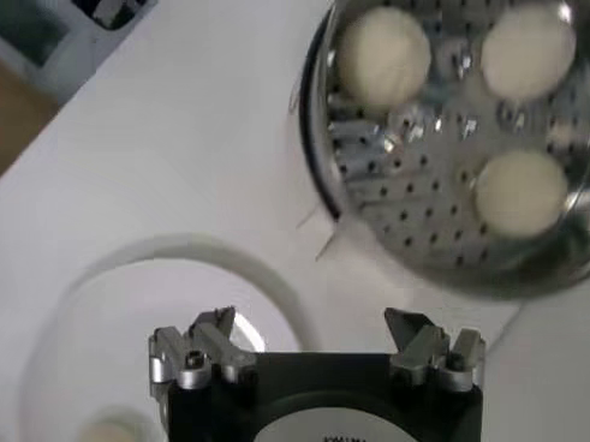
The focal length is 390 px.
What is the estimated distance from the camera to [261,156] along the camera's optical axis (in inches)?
18.76

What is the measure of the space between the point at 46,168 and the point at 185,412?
16.18 inches

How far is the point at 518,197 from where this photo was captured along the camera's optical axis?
322 millimetres

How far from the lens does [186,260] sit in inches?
17.27

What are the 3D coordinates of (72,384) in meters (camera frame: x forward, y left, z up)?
(0.440, 0.252, -0.186)

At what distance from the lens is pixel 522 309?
539mm

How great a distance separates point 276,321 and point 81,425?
0.254 metres

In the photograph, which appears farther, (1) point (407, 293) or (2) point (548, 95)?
(1) point (407, 293)

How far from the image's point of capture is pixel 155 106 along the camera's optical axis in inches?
17.95

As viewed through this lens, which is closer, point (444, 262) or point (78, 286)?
point (444, 262)

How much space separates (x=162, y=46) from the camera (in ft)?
1.498

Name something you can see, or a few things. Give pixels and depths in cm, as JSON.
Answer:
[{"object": "steamer", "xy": [433, 230], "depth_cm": 35.5}, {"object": "plate", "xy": [145, 290], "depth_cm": 44.5}]

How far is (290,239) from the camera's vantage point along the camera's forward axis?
485 millimetres

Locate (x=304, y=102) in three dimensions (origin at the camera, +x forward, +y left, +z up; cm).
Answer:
(31.4, -0.8, 9.4)

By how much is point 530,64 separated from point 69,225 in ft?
1.592

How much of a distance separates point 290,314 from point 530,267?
27.0 cm

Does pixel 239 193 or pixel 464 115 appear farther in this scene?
pixel 239 193

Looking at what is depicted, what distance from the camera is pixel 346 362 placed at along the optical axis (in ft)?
0.509
